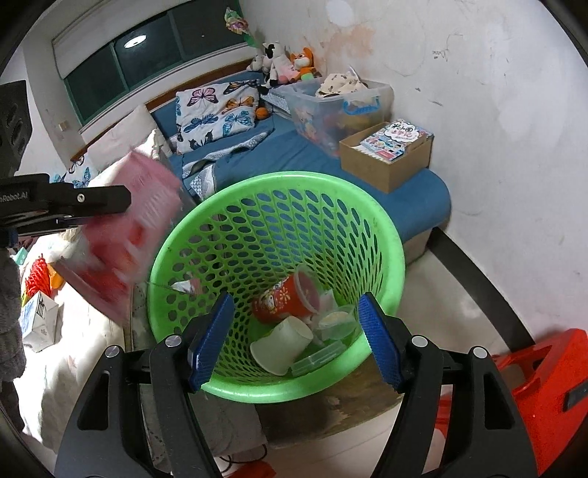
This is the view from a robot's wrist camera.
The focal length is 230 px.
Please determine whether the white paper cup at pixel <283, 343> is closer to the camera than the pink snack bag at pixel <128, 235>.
No

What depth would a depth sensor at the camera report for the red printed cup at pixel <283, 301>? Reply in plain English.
The camera is 351 mm from the red printed cup at pixel <283, 301>.

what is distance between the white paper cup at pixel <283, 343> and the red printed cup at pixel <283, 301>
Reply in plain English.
Estimated: 69 mm.

